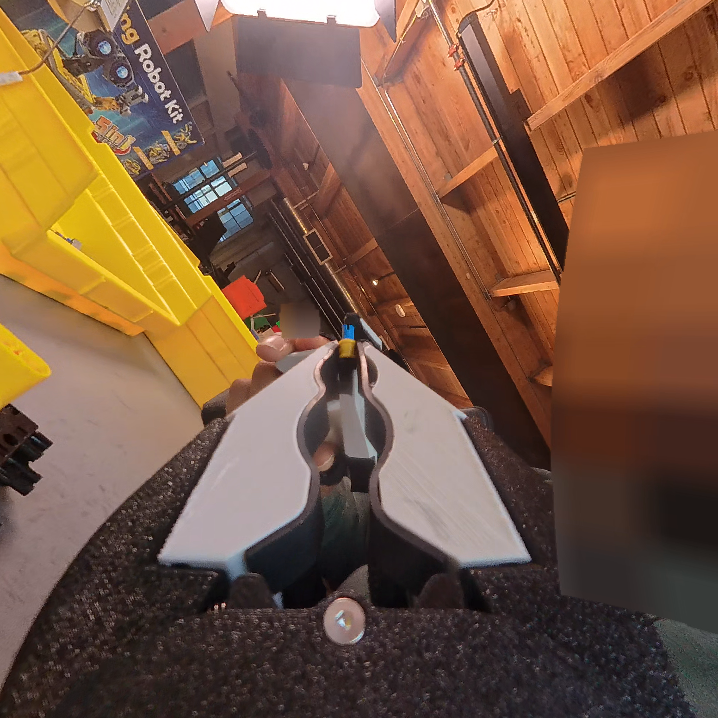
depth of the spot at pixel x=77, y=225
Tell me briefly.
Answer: The spot at pixel x=77, y=225 sits about 1.5 ft away.
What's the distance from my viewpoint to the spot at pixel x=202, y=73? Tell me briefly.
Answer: Approximately 17.1 ft.
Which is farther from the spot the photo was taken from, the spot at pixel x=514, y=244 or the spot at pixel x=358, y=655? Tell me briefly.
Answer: That's the spot at pixel x=514, y=244.
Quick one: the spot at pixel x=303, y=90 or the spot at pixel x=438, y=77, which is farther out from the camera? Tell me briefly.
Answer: The spot at pixel x=303, y=90 is the farther one.
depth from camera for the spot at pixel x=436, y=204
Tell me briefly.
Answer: 13.2 ft.
